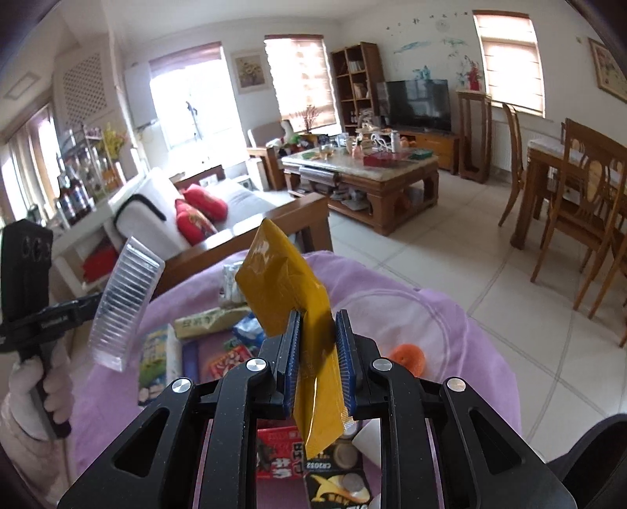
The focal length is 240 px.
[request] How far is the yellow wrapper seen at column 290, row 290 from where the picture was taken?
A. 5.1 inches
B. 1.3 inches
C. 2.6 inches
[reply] A.
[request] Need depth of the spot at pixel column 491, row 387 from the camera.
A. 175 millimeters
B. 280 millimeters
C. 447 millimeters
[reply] A.
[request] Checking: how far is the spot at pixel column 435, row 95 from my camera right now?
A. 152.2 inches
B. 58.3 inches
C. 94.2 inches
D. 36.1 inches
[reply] C.
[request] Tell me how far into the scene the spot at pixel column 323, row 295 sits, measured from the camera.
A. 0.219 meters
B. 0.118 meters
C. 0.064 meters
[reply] B.
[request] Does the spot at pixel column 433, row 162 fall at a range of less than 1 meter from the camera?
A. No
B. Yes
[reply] A.
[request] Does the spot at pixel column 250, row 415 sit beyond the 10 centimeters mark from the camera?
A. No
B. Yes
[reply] A.
